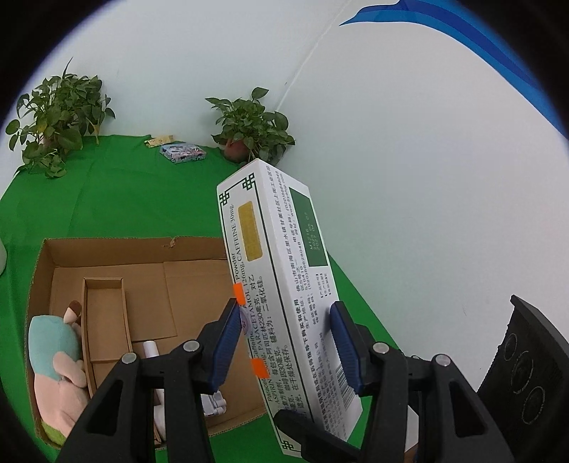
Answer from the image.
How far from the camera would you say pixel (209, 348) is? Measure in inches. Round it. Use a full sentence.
Relative to the camera, pixel (209, 348) sits at a depth of 3 in.

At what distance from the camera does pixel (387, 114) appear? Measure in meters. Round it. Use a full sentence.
The camera sees pixel (387, 114) at a depth of 0.58 m.

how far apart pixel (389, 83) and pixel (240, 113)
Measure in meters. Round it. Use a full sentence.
A string stretched from pixel (389, 83) to pixel (240, 113) would measure 0.68 m.

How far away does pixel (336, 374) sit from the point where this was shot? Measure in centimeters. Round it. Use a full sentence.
Along the camera's viewing axis, pixel (336, 374) is 10 cm out.

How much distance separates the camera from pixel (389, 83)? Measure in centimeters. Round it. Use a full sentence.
The depth of pixel (389, 83) is 55 cm.

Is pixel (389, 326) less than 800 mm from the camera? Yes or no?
yes

